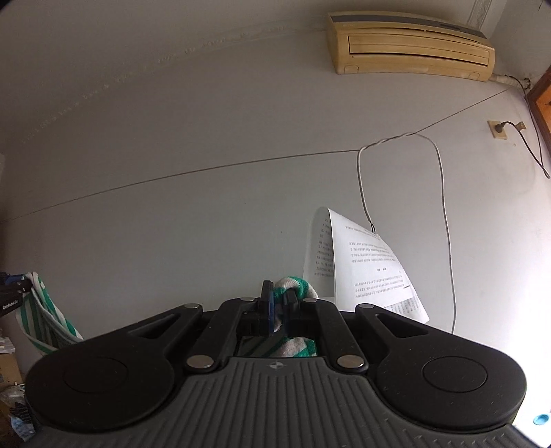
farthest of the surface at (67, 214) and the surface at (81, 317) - The surface at (67, 214)
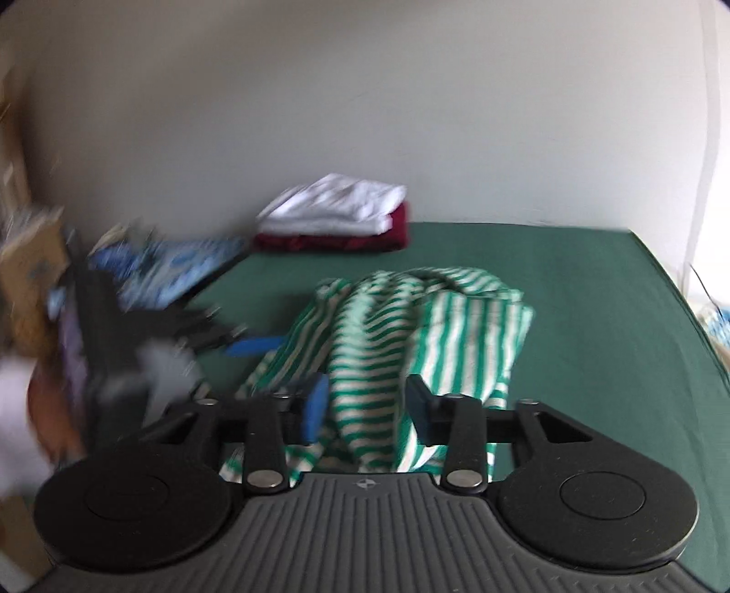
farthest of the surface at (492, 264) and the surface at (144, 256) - The surface at (144, 256)
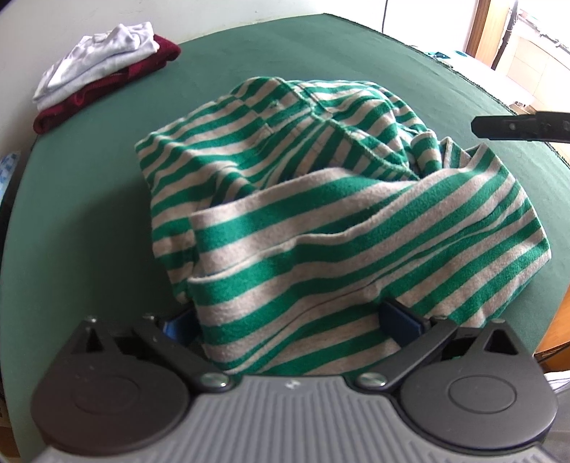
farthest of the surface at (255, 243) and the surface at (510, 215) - The surface at (510, 215)
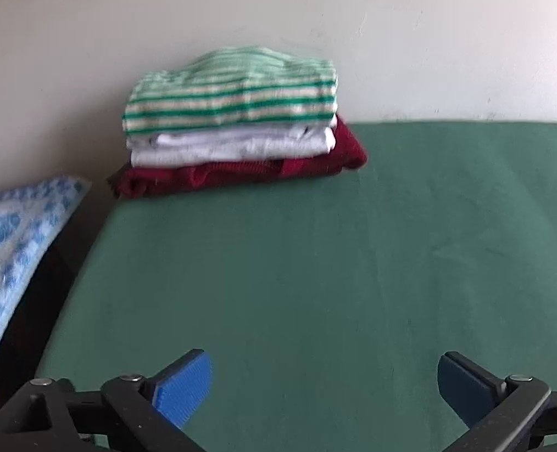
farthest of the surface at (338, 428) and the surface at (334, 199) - The surface at (334, 199)
